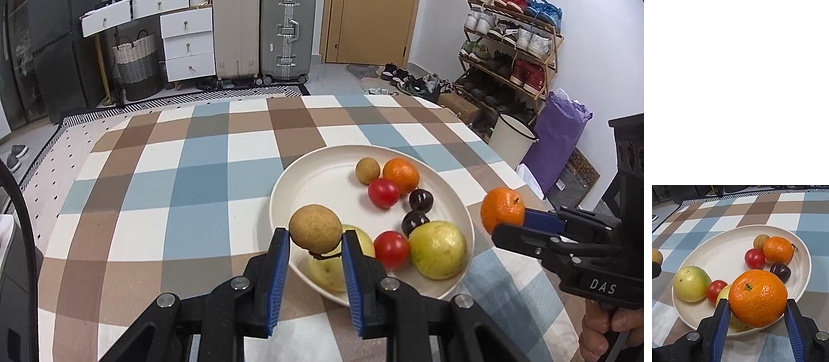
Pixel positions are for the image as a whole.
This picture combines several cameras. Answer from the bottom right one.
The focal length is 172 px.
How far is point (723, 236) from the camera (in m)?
0.349
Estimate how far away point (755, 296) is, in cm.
11.8
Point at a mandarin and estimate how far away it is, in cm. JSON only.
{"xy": [757, 297], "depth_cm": 11.8}
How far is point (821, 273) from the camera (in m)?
0.257
